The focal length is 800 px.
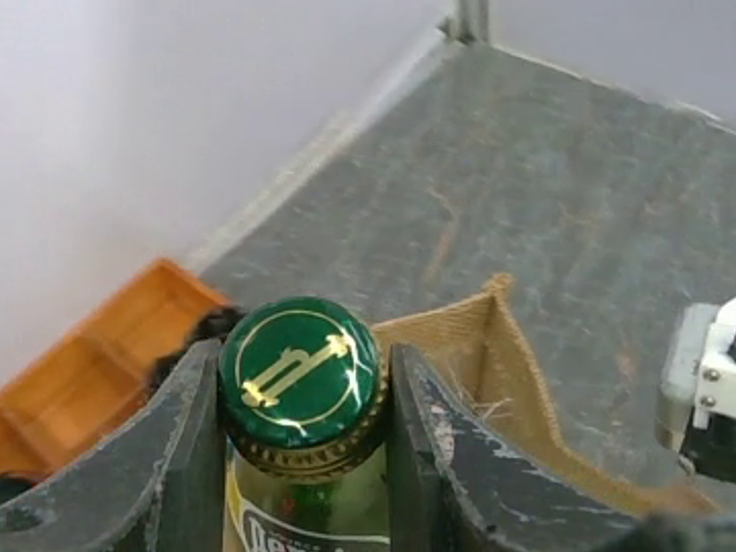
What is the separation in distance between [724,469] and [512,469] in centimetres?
14.9

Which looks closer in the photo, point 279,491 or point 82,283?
point 279,491

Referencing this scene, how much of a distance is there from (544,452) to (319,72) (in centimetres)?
50.6

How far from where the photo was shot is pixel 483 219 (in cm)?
69.6

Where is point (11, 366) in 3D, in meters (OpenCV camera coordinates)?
(-0.272, 0.069, 0.594)

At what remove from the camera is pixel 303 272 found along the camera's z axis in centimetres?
68.4

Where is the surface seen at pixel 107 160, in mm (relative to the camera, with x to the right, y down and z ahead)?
(-195, -86, 583)

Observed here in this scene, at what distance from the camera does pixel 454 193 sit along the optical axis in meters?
0.72

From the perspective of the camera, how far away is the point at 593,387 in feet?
1.91

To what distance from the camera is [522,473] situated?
0.280 feet

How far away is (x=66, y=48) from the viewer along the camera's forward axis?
515mm

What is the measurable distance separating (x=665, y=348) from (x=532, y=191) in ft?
0.61

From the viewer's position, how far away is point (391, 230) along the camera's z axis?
2.306 ft

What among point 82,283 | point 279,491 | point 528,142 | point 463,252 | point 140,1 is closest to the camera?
point 279,491

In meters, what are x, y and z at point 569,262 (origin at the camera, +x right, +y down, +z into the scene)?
(0.162, -0.011, 0.655)

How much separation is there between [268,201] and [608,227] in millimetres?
299

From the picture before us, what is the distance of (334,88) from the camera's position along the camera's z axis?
762 mm

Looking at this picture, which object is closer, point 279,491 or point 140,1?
point 279,491

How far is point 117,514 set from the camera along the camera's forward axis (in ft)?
0.24

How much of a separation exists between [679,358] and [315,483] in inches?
4.97

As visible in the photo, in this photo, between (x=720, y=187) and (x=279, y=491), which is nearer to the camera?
(x=279, y=491)

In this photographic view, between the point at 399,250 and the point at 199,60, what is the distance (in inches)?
8.97

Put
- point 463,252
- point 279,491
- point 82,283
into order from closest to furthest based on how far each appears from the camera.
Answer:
point 279,491 → point 82,283 → point 463,252
